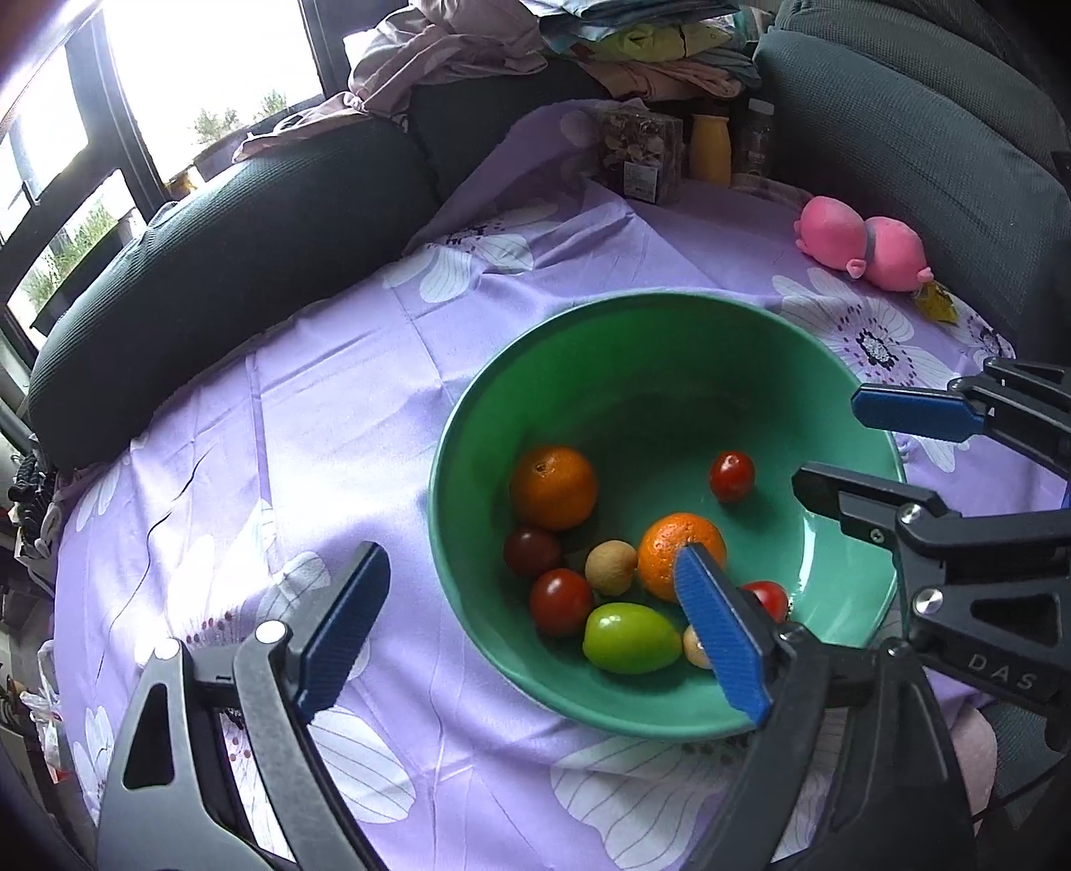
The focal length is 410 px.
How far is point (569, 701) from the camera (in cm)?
10.9
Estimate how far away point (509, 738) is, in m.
0.136
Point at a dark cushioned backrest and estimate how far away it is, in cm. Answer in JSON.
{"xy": [306, 219], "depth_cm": 38.2}
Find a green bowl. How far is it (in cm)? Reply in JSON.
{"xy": [648, 382], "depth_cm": 23.5}
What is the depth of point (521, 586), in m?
0.192
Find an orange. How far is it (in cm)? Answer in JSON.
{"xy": [678, 530], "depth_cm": 17.4}
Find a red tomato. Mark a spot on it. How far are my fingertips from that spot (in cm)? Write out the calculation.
Where the fingertips would meet: pixel (536, 545), depth ≈ 13.1 cm
Red tomato: pixel (559, 603), depth ≈ 17.4 cm
Ahead = object depth - fingertip depth = 17.4 - 13.1 = 4.3 cm
Right of the fingertips ≈ 1.0 cm
Down from the fingertips ≈ 3.9 cm
Total distance = sqrt(ahead^2 + right^2 + down^2) = sqrt(4.3^2 + 1.0^2 + 3.9^2) = 5.9 cm
